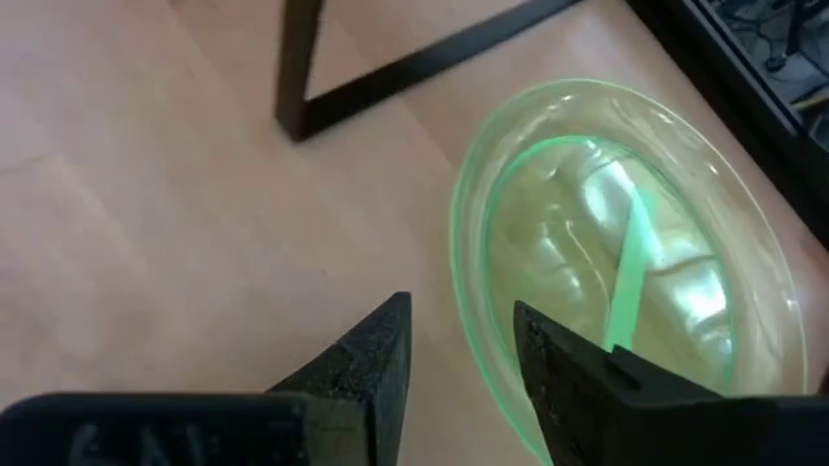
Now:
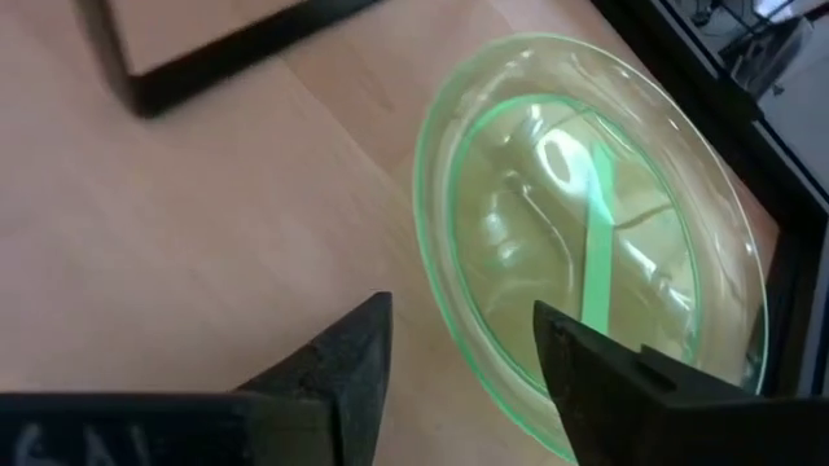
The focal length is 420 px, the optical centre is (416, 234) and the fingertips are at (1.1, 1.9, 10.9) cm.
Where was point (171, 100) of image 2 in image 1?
[320, 127]
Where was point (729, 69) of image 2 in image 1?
[808, 127]
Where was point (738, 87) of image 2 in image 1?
[816, 144]
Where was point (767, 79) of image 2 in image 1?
out of view
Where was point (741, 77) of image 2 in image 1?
[820, 135]
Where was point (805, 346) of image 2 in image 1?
out of view
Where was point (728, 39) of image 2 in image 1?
[803, 87]
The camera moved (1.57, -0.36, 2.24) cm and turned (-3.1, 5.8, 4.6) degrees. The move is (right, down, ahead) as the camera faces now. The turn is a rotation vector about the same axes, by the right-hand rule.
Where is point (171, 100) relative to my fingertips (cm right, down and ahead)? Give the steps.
Same point in image 1: (320, 127)
Lens distortion: small
Without the rotation = (320, 127) rotated by (3.1, -5.8, -4.6) degrees = (263, 109)
Shift in x = 263 − 171 = 92 px
Pixels from centre = 263 − 416 = -153 px
Depth = (focal length × move right − pixels from centre × move ahead) ÷ shift = (420 × 1.57 − (-153) × 2.24) ÷ 92 = (659.4 − (-342.72)) ÷ 92 = 1002.12 ÷ 92 = 10.9 cm
Right of the camera = (x − centre x) × depth ÷ focal length = (171 − 416) × 10.9 ÷ 420 = -6.4 cm
Down from the camera = (y − centre y) × depth ÷ focal length = (100 − 234) × 10.9 ÷ 420 = -3.5 cm
Offset = (right, down, depth) − fingertips = (-6.4, -3.5, 10.9) − (1.1, 1.9, 10.9) = (-7.5, -5.4, 0.0) cm
Is that point where the fingertips would close? no
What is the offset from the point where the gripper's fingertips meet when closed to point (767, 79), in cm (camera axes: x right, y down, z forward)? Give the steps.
Same point in image 1: out of view, so can't triangulate
Depth ≈ 19.2 cm
Right of the camera ≈ 16.3 cm
Down from the camera ≈ -7.2 cm
Offset = (right, down, depth) − fingertips = (16.3, -7.2, 19.2) − (1.1, 1.9, 10.9) = (15.2, -9.1, 8.3) cm
Is that point where the fingertips would close? no
